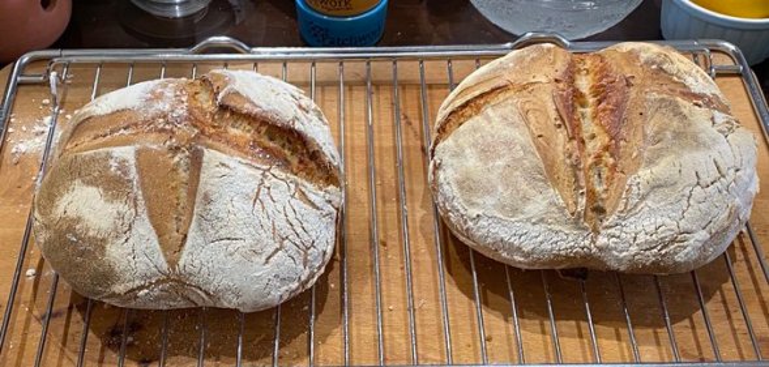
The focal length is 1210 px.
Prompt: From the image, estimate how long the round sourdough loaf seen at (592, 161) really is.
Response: 7.9 in

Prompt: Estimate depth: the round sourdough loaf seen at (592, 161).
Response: 29.5 in

